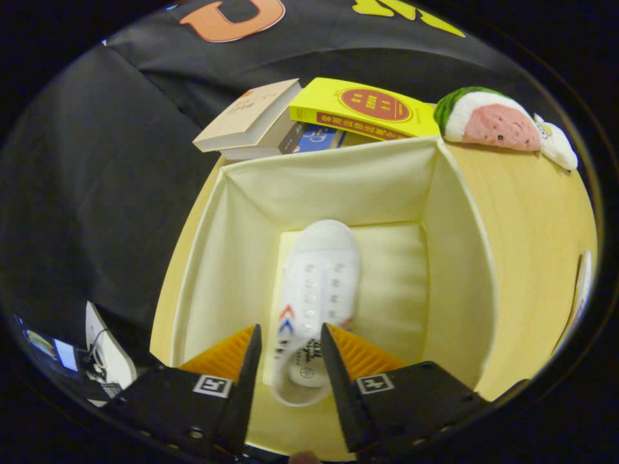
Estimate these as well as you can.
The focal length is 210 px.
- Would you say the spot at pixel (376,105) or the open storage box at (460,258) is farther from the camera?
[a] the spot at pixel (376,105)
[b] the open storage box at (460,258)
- a
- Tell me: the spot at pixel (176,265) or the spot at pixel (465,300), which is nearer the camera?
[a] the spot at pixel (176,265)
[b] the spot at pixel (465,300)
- b
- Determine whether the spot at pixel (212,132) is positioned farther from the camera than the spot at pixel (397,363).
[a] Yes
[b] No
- a
